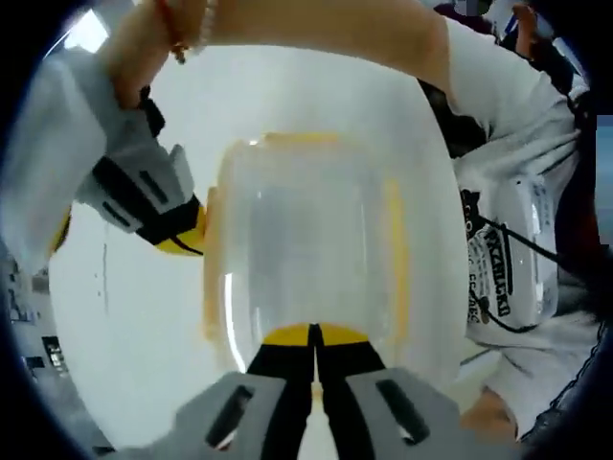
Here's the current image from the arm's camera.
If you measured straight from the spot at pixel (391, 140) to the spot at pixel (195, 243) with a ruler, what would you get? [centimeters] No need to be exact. 26
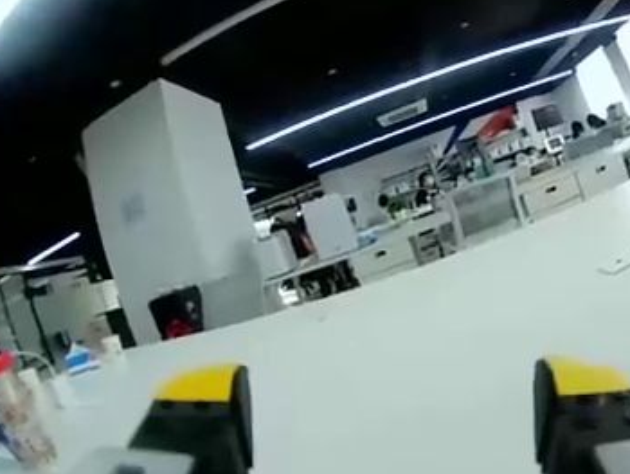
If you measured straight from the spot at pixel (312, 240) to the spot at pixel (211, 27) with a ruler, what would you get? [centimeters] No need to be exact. 177
